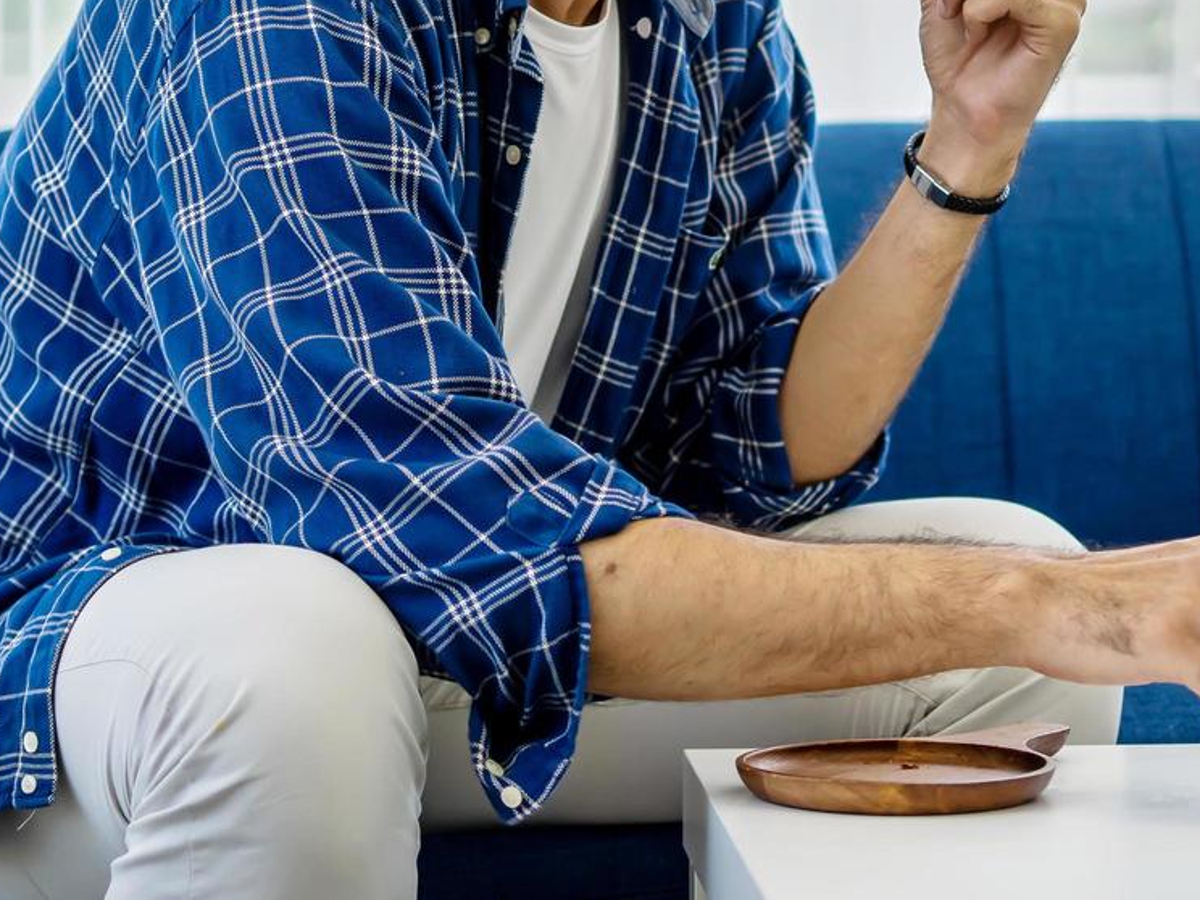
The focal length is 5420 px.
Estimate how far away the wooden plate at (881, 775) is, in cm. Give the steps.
Opposite edges: (737, 773), (1063, 745)
True size ≈ 19.7 cm
Size in pixels = √((1063 - 737)² + (773 - 745)²) = 327 px
Distance from the camera = focal length · true size / size in pixels = 5420 · 19.7 / 327 = 326.5 cm
